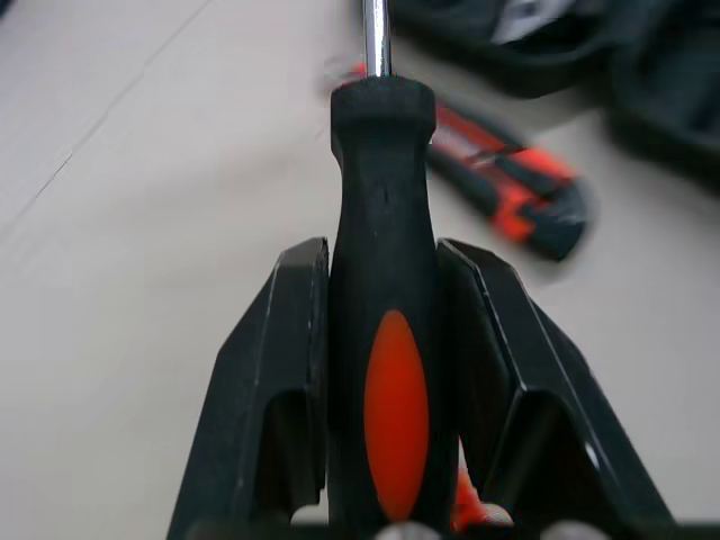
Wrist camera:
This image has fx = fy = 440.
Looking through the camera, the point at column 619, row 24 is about 20.3cm away.
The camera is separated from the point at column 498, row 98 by 22.1cm.
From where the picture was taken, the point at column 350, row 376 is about 7.1cm away.
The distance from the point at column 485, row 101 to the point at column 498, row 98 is 0.7cm.
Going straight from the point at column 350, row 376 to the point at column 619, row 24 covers 22.2cm.
